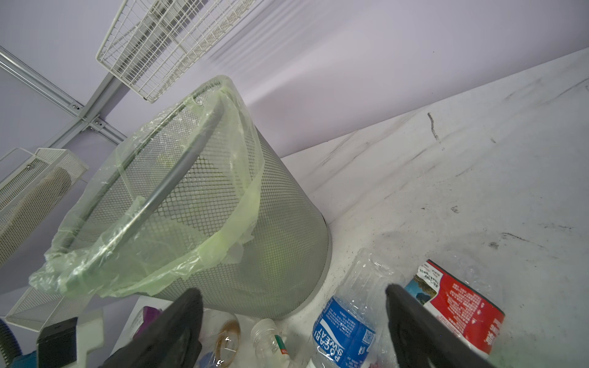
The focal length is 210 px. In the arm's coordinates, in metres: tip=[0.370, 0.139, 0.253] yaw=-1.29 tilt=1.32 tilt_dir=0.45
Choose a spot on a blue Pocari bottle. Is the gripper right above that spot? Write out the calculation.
Blue Pocari bottle: pixel (348, 326)
Spot straight below the gripper: (409, 365)
Error right in the image ≈ -0.040 m
Error up in the image ≈ 0.028 m
Image right, in the arm's axes = (cos(yaw), sin(yaw)) = (cos(-1.29), sin(-1.29)) = (0.277, -0.961)
Image up, in the arm's axes = (-sin(yaw), cos(yaw)) = (0.961, 0.277)
Move = error right * image right + error up * image up = -0.040 * (0.277, -0.961) + 0.028 * (0.961, 0.277) = (0.016, 0.046) m
Target = tip + move = (0.370, 0.139) + (0.016, 0.046) = (0.386, 0.185) m
Distance to move = sqrt(0.016^2 + 0.046^2) = 0.049 m
Lined up (within 0.02 m)? 0.049 >= 0.02, so no
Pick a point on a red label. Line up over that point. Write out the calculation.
Red label: pixel (471, 316)
Spot straight below the gripper: (409, 365)
Error right in the image ≈ 0.074 m
Error up in the image ≈ 0.023 m
Image right, in the arm's axes = (cos(yaw), sin(yaw)) = (cos(-1.29), sin(-1.29)) = (0.277, -0.961)
Image up, in the arm's axes = (-sin(yaw), cos(yaw)) = (0.961, 0.277)
Move = error right * image right + error up * image up = 0.074 * (0.277, -0.961) + 0.023 * (0.961, 0.277) = (0.043, -0.065) m
Target = tip + move = (0.370, 0.139) + (0.043, -0.065) = (0.413, 0.074) m
Distance to move = sqrt(0.043^2 + (-0.065)^2) = 0.078 m
Already lined up (within 0.02 m)? 0.078 >= 0.02, so no
